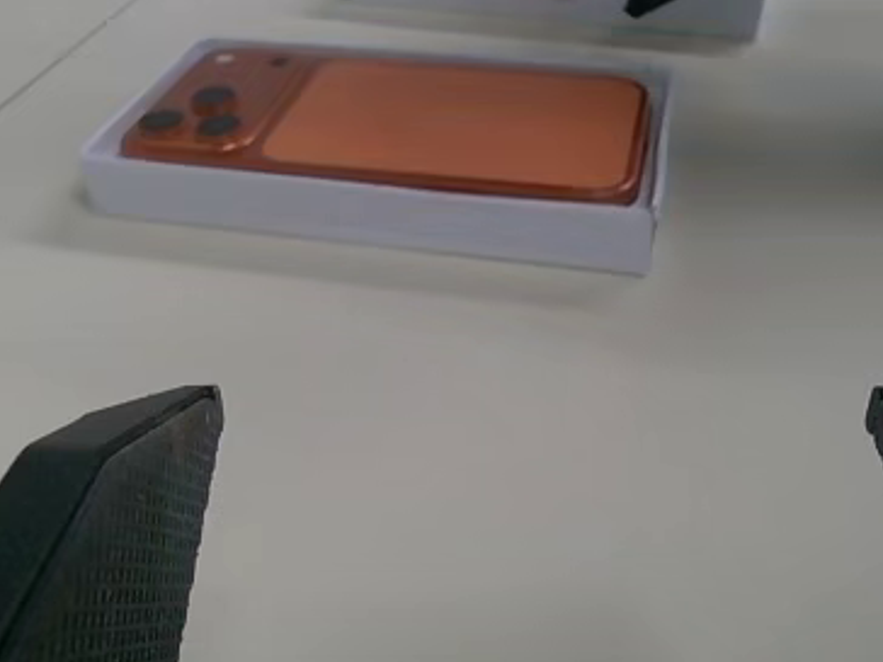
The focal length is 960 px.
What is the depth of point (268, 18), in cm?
40.6
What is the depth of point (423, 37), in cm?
38.7
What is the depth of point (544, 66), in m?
0.32
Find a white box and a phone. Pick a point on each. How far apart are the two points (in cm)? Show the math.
White box: at (610, 238), depth ≈ 25.9 cm
Phone: at (442, 124), depth ≈ 29.2 cm
Offset across the image ≈ 6.0 cm
Depth offset = 29.2 − 25.9 = 3.3 cm
Total distance = √(offset across the image² + depth offset²) = √(6.0² + 3.3²) = 6.8 cm
